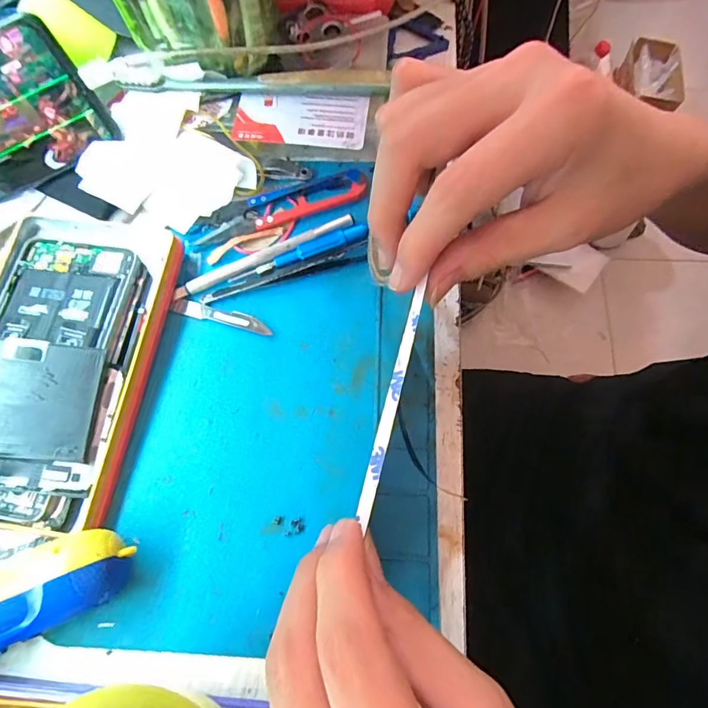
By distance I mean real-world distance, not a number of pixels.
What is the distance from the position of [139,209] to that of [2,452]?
0.17 meters

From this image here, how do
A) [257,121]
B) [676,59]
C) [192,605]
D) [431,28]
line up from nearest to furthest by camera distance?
[192,605]
[257,121]
[431,28]
[676,59]

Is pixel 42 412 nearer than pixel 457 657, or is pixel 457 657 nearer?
pixel 457 657

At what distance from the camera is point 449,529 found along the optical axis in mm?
237

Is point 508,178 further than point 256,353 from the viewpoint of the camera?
No

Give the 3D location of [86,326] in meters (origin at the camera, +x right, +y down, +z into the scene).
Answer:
(-0.150, -0.015, 0.265)

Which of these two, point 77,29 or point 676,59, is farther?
point 676,59

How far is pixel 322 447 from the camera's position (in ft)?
0.83

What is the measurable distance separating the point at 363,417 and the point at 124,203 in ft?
0.68

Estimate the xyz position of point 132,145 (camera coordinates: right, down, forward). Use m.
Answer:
(-0.145, -0.136, 0.311)

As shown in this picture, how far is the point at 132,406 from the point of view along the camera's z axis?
258 mm

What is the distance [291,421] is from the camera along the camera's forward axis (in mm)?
261

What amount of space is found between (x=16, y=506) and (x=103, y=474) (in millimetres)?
44

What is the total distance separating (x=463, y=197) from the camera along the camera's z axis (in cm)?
16.9

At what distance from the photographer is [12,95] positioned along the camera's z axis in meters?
0.27

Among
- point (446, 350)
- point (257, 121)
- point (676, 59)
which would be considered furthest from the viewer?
point (676, 59)

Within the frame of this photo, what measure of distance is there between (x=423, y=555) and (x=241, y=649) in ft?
0.32

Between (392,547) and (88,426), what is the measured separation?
0.17 m

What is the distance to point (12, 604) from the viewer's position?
198mm

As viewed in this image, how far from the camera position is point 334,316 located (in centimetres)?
28.1

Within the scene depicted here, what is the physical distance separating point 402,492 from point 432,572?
0.04 meters

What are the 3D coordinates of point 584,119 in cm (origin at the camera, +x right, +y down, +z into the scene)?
(7.7, -7.8, 15.9)

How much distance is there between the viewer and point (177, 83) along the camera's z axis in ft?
1.01
